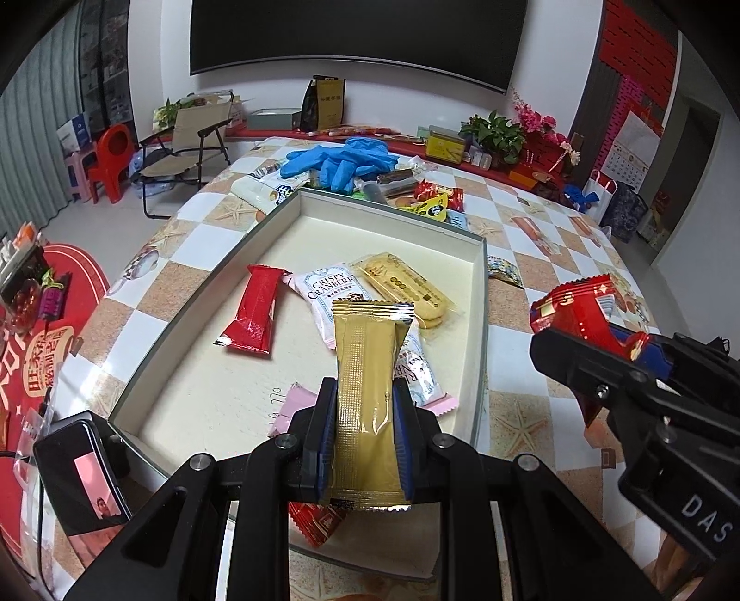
**I'd like to know how much farther the red bar at (x=255, y=315) is than the surface at (x=221, y=526) from where the camera is.
Options: 2.8 centimetres | 1.3 centimetres | 6.1 centimetres | 13.2 centimetres**
13.2 centimetres

**Depth reading at the yellow biscuit pack at (x=407, y=289)?
Options: 13.7 centimetres | 8.4 centimetres | 5.2 centimetres | 22.3 centimetres**
22.3 centimetres

**between the surface at (x=413, y=496) and the grey tray at (x=481, y=324) which is further from camera
Options: the surface at (x=413, y=496) | the grey tray at (x=481, y=324)**
the grey tray at (x=481, y=324)

**From the camera's viewpoint, is the gold snack bar at (x=368, y=370) closer in than the surface at (x=154, y=193)?
Options: No | Yes**
Yes

**What is the depth value of the surface at (x=323, y=432)?
Options: 14.0 centimetres | 8.5 centimetres | 23.2 centimetres**
8.5 centimetres

**Relative to the surface at (x=163, y=462), how far back does the surface at (x=524, y=143) sit?
Options: 188.6 centimetres | 91.7 centimetres | 44.6 centimetres | 387.8 centimetres**
91.7 centimetres

**Camera distance of the surface at (x=198, y=266)?
Options: 13.8 centimetres | 23.9 centimetres | 8.0 centimetres**
23.9 centimetres

